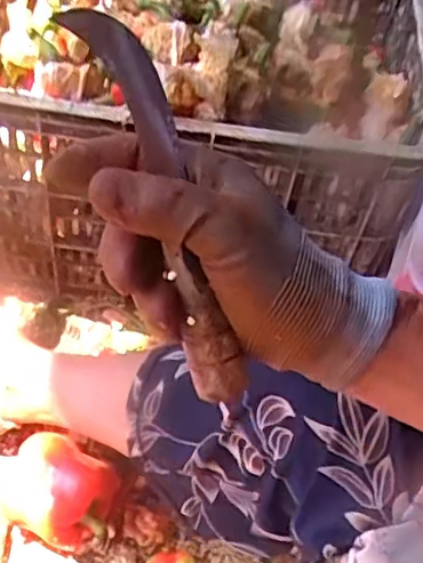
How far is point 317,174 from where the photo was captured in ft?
2.186

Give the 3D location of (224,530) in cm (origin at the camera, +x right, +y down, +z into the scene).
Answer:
(1.1, 20.5, 54.8)

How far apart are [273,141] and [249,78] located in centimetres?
7.4

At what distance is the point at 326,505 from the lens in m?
0.400

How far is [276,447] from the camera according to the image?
0.434m

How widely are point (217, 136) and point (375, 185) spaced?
0.166m

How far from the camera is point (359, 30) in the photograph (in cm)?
87.5

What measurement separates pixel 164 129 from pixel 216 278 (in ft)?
0.227

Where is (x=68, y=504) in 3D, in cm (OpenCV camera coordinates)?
(-12.6, 19.6, 58.2)

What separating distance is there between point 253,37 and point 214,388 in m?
0.527

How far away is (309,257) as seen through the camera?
29.0 centimetres

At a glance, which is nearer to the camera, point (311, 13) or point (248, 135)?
point (248, 135)

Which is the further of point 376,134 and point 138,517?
point 376,134

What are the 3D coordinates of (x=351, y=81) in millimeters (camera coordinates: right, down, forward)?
(144, -206, 722)

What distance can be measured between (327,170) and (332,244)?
10.6 cm

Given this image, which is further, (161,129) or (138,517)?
(138,517)

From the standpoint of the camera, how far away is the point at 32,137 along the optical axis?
0.656m

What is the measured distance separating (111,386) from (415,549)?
0.314 meters

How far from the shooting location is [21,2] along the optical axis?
0.807 meters

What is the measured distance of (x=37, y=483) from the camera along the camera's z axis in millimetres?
665

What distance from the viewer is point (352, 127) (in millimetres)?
726

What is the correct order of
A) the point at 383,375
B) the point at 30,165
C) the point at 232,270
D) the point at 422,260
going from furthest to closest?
the point at 30,165 > the point at 422,260 > the point at 383,375 > the point at 232,270

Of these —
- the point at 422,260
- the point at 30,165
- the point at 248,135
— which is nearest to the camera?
the point at 422,260
